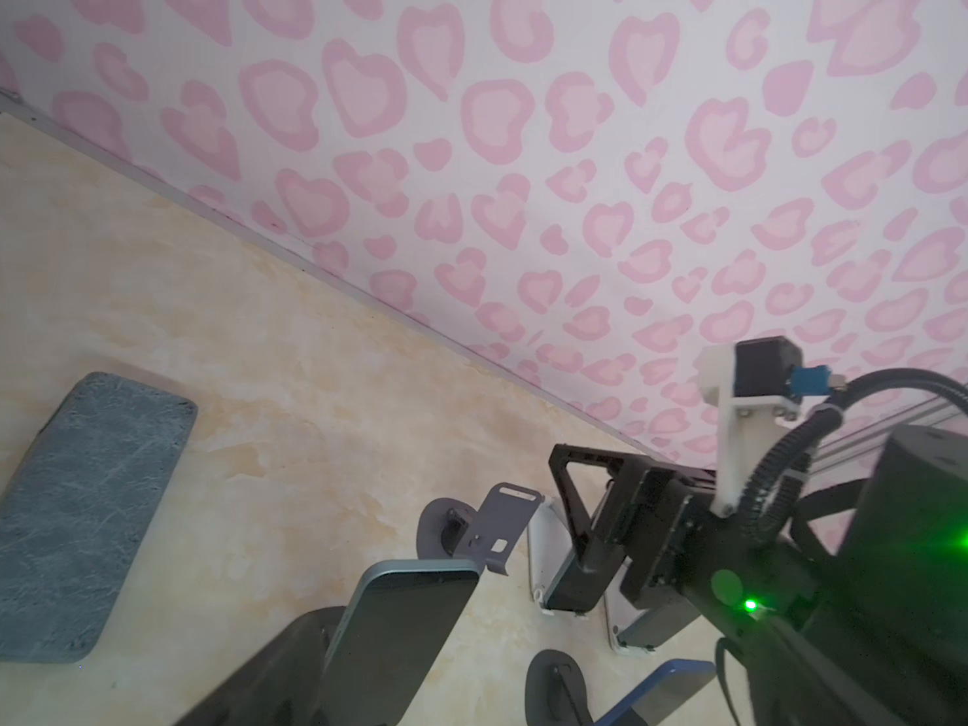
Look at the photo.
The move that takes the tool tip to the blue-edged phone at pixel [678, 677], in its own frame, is 112 millimetres right, 255 millimetres down and 150 millimetres forward.
